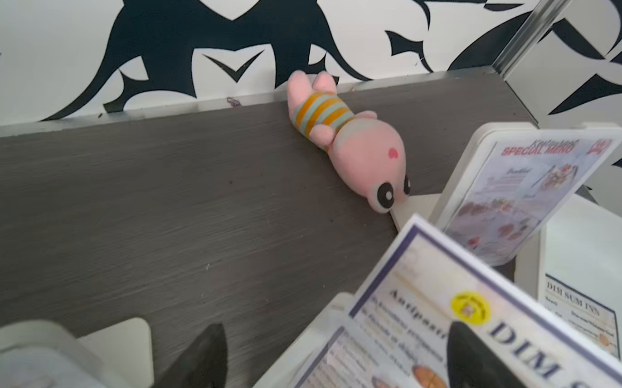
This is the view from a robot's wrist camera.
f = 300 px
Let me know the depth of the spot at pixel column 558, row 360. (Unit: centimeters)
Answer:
11.0 cm
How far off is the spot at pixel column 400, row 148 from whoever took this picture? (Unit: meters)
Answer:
0.380 m
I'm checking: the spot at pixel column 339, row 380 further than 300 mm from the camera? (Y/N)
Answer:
N
